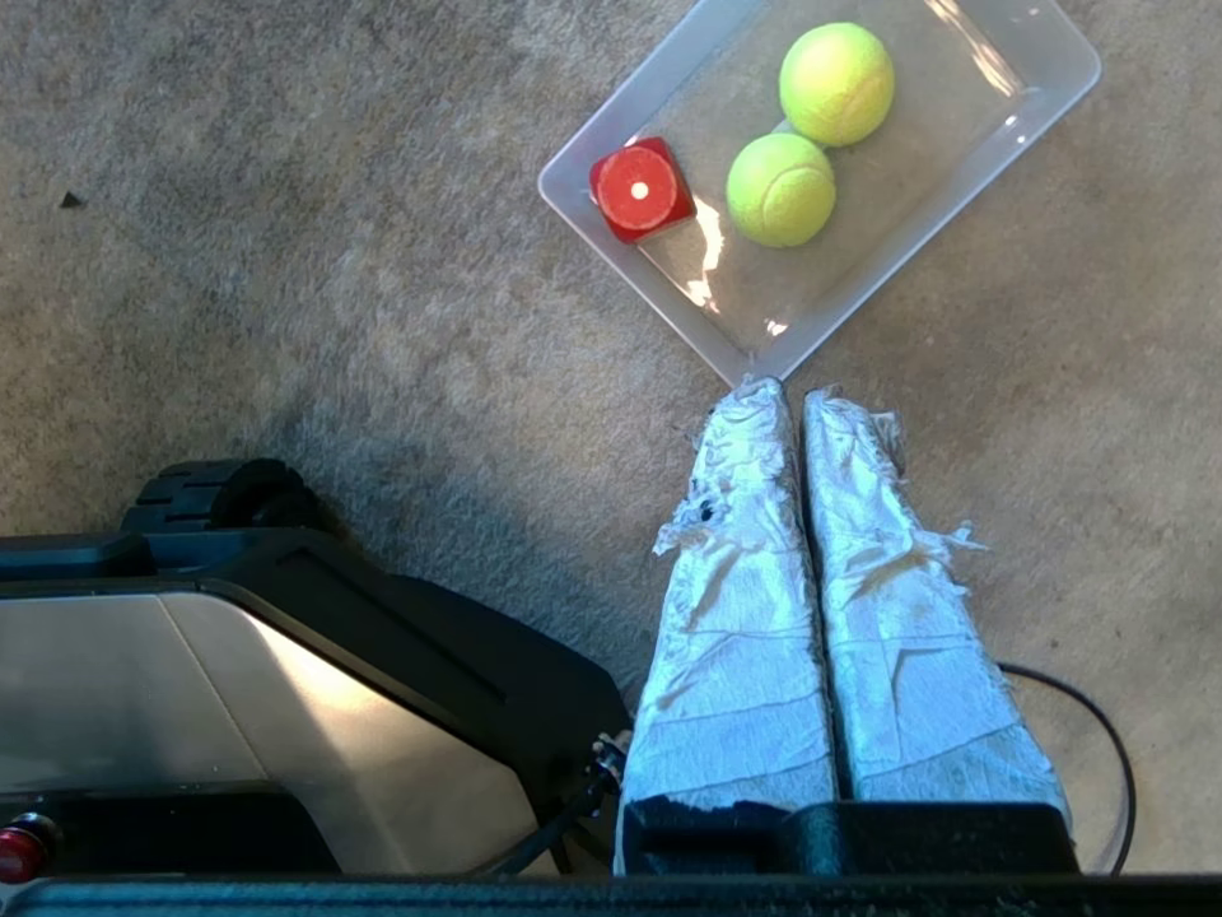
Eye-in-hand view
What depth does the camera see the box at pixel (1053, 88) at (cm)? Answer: 48.0
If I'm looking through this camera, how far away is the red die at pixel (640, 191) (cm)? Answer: 47.5
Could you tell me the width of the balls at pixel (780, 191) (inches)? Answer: 2.4
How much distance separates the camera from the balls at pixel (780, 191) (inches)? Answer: 18.2
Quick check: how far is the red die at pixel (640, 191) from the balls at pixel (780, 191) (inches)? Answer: 3.2
